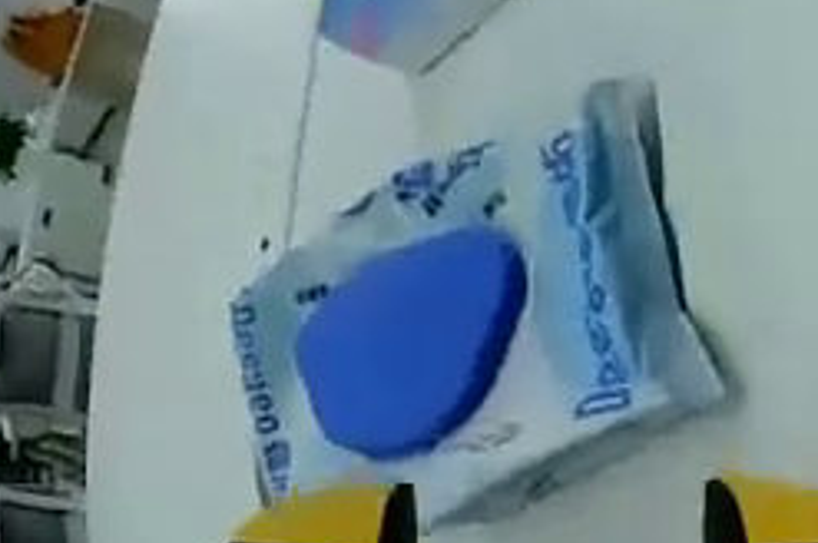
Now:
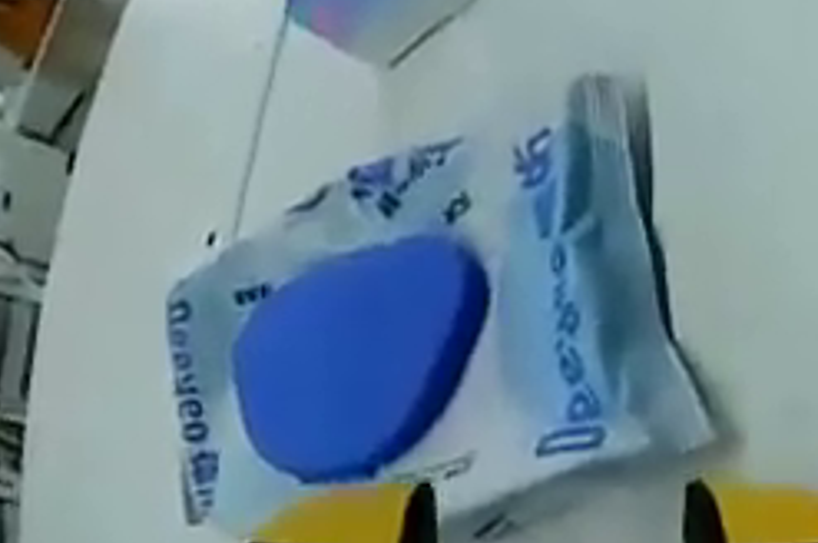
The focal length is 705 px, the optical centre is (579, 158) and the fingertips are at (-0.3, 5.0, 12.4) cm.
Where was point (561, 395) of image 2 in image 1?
[592, 364]
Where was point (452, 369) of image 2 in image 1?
[497, 348]
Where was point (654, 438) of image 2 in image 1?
[672, 396]
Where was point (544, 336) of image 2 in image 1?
[576, 314]
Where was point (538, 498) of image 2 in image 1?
[576, 457]
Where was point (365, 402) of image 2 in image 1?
[422, 383]
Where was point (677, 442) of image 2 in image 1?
[692, 399]
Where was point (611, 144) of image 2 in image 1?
[624, 142]
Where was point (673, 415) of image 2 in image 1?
[689, 376]
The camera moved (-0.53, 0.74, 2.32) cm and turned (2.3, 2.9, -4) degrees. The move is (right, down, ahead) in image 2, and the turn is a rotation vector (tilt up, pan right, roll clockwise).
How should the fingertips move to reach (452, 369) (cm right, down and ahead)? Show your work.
In image 1: (497, 348)
Lens distortion: small
Without the rotation = (497, 348) rotated by (-2.3, -2.9, 4) degrees = (445, 373)
Parallax in x = 445 - 452 = -7 px, too small to triangulate
Depth by eye ≈ 18.5 cm
Right of the camera ≈ -3.5 cm
Down from the camera ≈ 5.8 cm
Offset = (right, down, depth) - fingertips = (-3.5, 5.8, 18.5) - (-0.3, 5.0, 12.4) = (-3.2, 0.8, 6.1) cm
Would the fingertips close on that exact spot? no
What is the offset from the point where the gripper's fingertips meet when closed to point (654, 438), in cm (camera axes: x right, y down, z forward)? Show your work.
In image 1: (672, 396)
Lens distortion: noticeable, but triangulation still works here
Without the rotation = (672, 396) rotated by (-2.3, -2.9, 4) degrees = (619, 431)
Parallax in x = 619 - 654 = -35 px
Pixels from centre = 619 - 579 = 40 px
Depth = (focal length × move right - pixels from centre × move ahead) / parallax = (705 × (-0.53) - 40 × 2.32) / (-35) = (-373.65 - 92.8) / (-35) = -466.45 / (-35) = 13.3 cm
Right of the camera ≈ 1.5 cm
Down from the camera ≈ 5.6 cm
Offset = (right, down, depth) - fingertips = (1.5, 5.6, 13.3) - (-0.3, 5.0, 12.4) = (1.8, 0.6, 0.9) cm
Would the fingertips close on that exact spot? maybe
